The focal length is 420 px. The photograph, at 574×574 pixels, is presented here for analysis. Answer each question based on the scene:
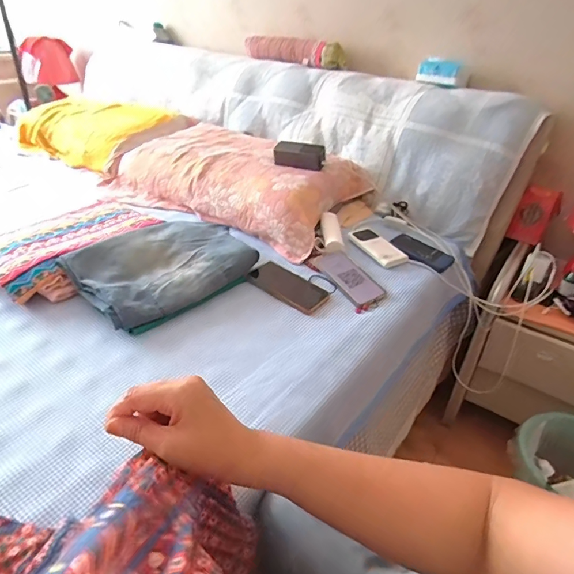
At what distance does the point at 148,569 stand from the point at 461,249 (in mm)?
985

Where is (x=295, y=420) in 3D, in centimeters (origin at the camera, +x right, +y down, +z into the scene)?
(1.2, 19.5, 60.8)

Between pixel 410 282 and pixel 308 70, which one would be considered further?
pixel 308 70

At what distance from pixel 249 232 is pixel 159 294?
321mm

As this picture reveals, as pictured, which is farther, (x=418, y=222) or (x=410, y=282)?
(x=418, y=222)

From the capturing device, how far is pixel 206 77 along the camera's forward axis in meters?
1.480

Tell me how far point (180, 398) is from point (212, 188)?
0.804m

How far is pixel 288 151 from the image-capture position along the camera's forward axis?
1.071m

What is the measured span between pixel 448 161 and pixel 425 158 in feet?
0.201

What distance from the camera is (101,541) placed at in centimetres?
23.4

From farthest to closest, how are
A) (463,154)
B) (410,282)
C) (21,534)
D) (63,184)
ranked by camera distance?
(63,184), (463,154), (410,282), (21,534)

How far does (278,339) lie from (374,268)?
1.042 ft

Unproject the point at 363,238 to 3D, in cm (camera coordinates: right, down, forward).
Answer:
(17.9, -11.4, 97.8)

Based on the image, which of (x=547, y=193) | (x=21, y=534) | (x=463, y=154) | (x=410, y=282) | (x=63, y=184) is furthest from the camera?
(x=63, y=184)

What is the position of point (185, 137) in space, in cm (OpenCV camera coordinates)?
(-29.9, -44.2, 123.3)

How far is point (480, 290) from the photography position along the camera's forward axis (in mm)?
1120

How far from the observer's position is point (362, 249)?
96.8cm

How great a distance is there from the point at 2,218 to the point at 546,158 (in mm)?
1487

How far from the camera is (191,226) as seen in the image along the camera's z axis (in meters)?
0.936

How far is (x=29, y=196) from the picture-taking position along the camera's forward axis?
1274mm

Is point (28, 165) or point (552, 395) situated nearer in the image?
point (552, 395)

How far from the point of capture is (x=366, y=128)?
1161mm

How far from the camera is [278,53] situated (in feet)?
4.701
